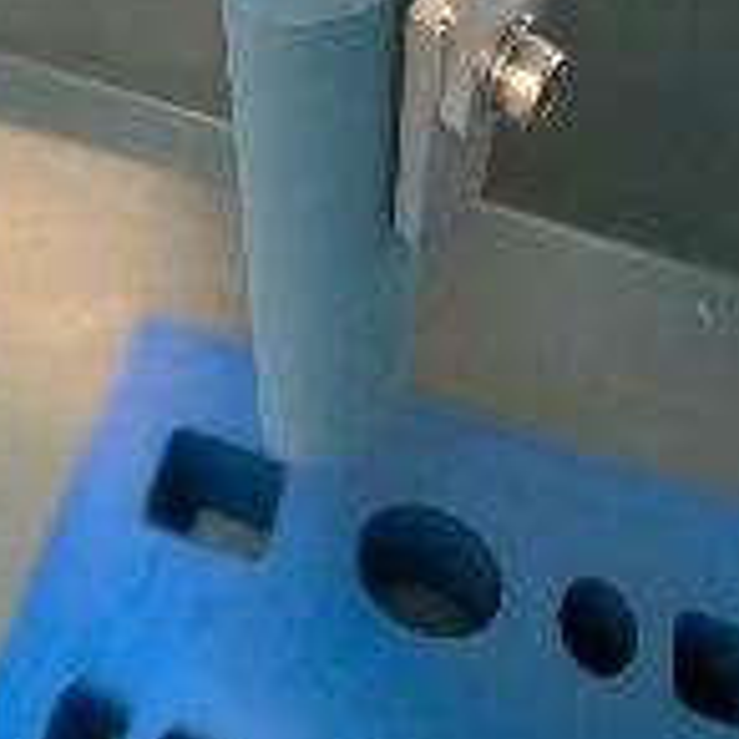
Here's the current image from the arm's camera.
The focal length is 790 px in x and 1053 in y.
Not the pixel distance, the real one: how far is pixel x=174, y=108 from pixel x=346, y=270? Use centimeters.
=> 30.0 cm.
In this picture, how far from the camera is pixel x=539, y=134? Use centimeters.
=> 35.6 cm.
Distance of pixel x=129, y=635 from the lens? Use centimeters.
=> 23.9 cm.
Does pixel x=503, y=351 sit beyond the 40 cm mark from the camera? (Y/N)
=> N.
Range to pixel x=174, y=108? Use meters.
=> 0.406 m.
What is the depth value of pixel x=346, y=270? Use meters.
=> 0.138 m.
